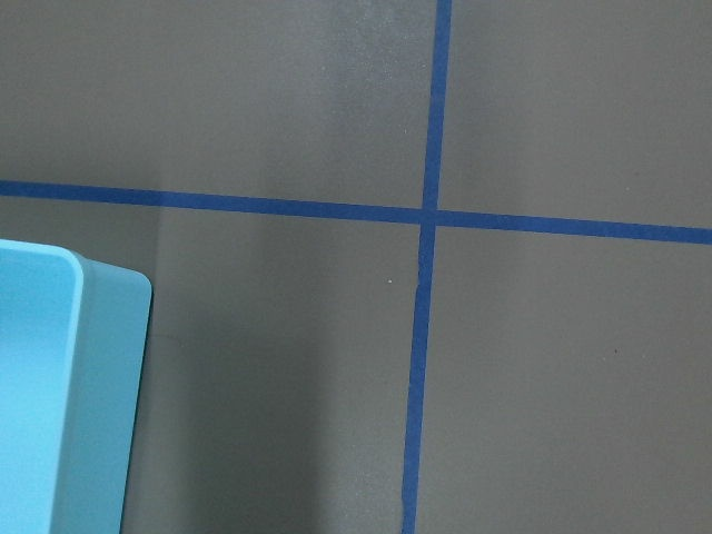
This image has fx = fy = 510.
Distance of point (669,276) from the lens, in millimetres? Approx. 335 millimetres.
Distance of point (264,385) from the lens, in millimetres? Approx. 335 millimetres.
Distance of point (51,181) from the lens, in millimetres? Approx. 343 millimetres.
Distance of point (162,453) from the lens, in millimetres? Approx. 334 millimetres.
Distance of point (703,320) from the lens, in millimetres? Approx. 333 millimetres.
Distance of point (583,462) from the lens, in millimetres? Approx. 331 millimetres.
